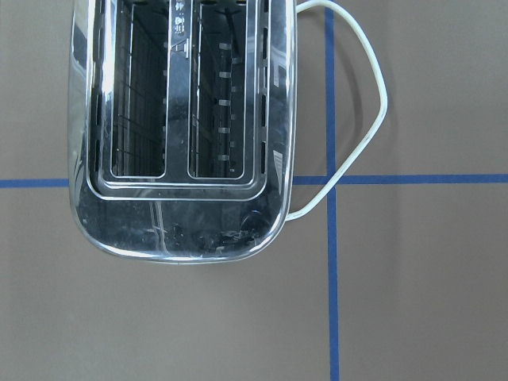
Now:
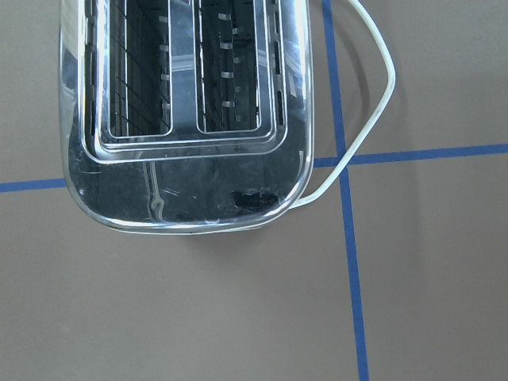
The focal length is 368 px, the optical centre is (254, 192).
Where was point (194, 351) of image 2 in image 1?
[184, 343]
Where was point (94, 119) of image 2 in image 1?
[98, 157]
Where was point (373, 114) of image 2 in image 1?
[362, 140]
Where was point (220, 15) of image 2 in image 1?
[221, 44]
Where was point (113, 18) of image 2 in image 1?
[118, 60]
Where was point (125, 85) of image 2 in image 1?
[128, 120]
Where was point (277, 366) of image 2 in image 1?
[257, 362]
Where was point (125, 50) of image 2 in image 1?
[128, 87]
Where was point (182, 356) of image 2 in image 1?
[172, 347]
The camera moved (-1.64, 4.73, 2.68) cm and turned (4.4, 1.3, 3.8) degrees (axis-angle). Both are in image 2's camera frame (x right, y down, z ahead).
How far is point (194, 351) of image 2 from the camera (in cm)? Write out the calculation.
Same point in image 1: (184, 343)
Lens distortion: small
Without the rotation = (184, 343) rotated by (-4.4, -1.3, -3.8) degrees = (184, 383)
Parallax in y = 383 - 351 = 32 px
Pixels from centre = 383 - 192 = 191 px
Depth = (focal length × move down - pixels from centre × move ahead) / parallax = (368 × 4.73 - 191 × 2.68) / 32 = (1740.64 - 511.88) / 32 = 1228.76 / 32 = 38.4 cm
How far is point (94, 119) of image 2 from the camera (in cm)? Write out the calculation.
Same point in image 1: (98, 157)
Lens distortion: small
Without the rotation = (98, 157) rotated by (-4.4, -1.3, -3.8) degrees = (88, 196)
Parallax in y = 196 - 119 = 77 px
Pixels from centre = 196 - 192 = 4 px
Depth = (focal length × move down - pixels from centre × move ahead) / parallax = (368 × 4.73 - 4 × 2.68) / 77 = (1740.64 - 10.72) / 77 = 1729.92 / 77 = 22.5 cm
